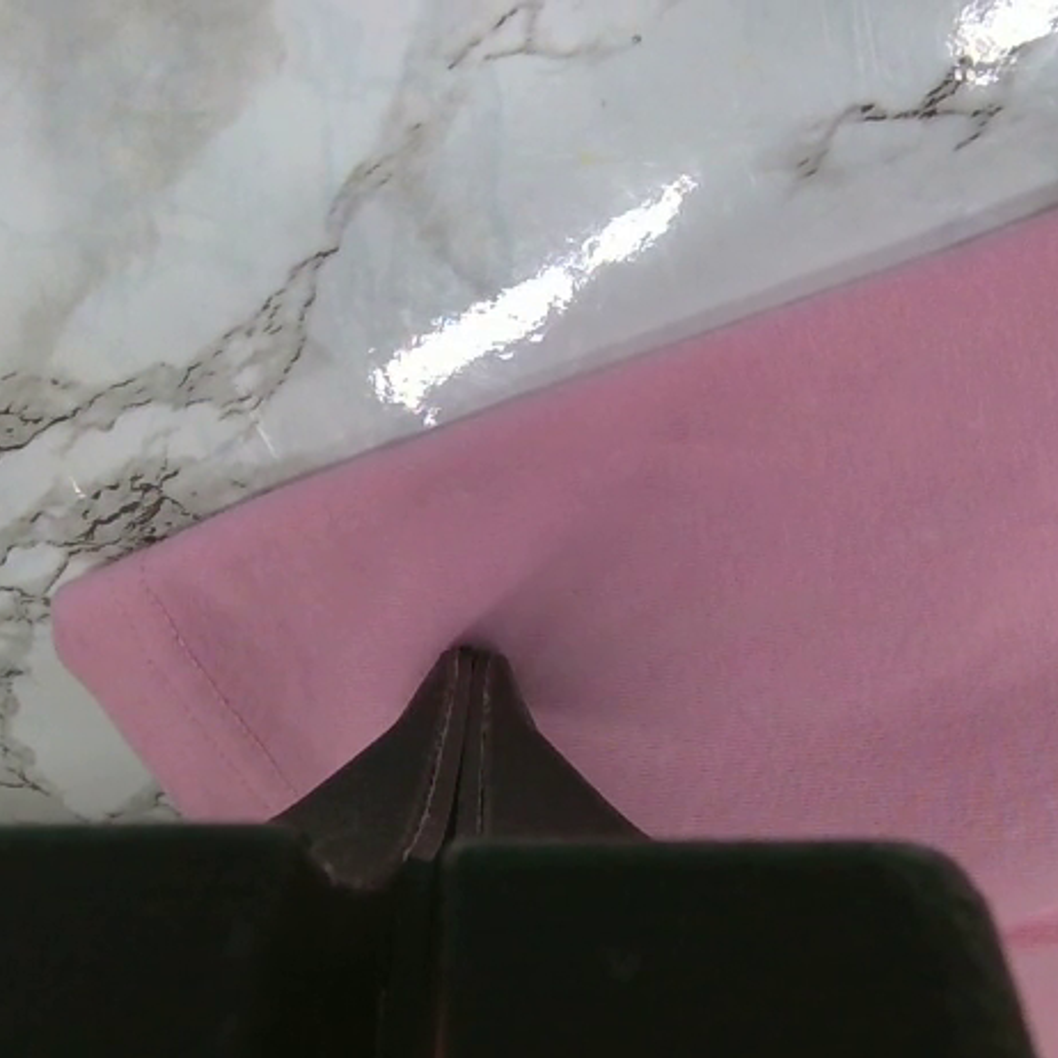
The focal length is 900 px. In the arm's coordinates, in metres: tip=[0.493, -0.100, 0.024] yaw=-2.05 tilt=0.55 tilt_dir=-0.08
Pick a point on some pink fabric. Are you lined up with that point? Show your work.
Pink fabric: pixel (878, 559)
Where the gripper would land: (480, 666)
Error right in the image ≈ 0.059 m
Error up in the image ≈ 0.025 m
Image right, in the arm's axes = (cos(yaw), sin(yaw)) = (cos(-2.05), sin(-2.05)) = (-0.461, -0.887)
Image up, in the arm's axes = (-sin(yaw), cos(yaw)) = (0.887, -0.461)
Move = error right * image right + error up * image up = 0.059 * (-0.461, -0.887) + 0.025 * (0.887, -0.461) = (-0.005, -0.064) m
Target = tip + move = (0.493, -0.100) + (-0.005, -0.064) = (0.488, -0.164) m
Distance to move = sqrt((-0.005)^2 + (-0.064)^2) = 0.064 m
Lined up (within 0.02 m)? 0.064 >= 0.02, so no
